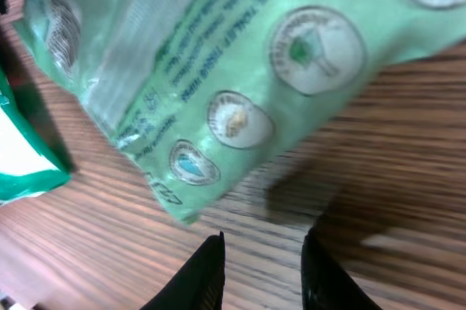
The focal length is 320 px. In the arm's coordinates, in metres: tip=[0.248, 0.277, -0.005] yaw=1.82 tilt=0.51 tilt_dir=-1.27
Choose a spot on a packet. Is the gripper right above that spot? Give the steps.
Packet: pixel (7, 160)
Spot straight below the gripper: (274, 234)
Error right in the image ~ -0.156 m
Error up in the image ~ -0.013 m (as if seen from straight overhead; perspective puts the point's pixel above the landing spot)
Image right, in the arm's axes = (cos(yaw), sin(yaw)) = (cos(1.82), sin(1.82)) = (-0.247, 0.969)
Image up, in the arm's axes = (-sin(yaw), cos(yaw)) = (-0.969, -0.247)
Move = error right * image right + error up * image up = -0.156 * (-0.247, 0.969) + (-0.013) * (-0.969, -0.247) = (0.051, -0.148) m
New position = tip + move = (0.248, 0.277) + (0.051, -0.148) = (0.299, 0.129) m
Length of the move = sqrt(0.051**2 + (-0.148)**2) = 0.157 m
Lined up (within 0.02 m)? 0.157 >= 0.02, so no
